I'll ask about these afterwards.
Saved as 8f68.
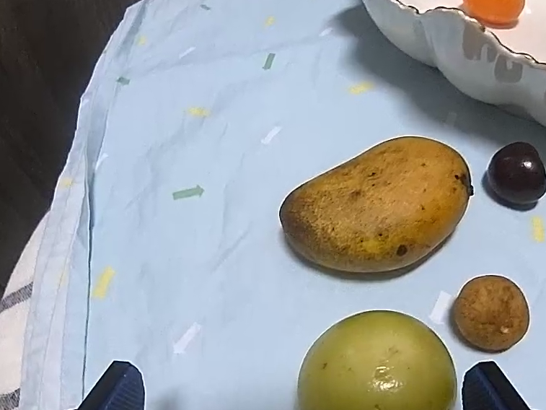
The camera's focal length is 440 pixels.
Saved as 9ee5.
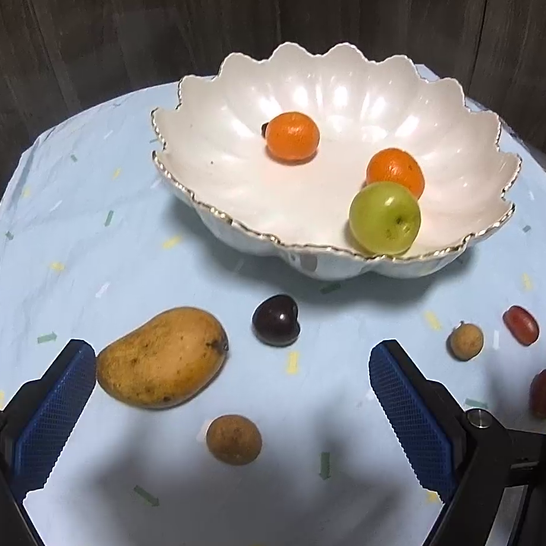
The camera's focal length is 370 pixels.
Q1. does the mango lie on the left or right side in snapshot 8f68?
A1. Right.

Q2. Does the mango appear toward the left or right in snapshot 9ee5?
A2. Left.

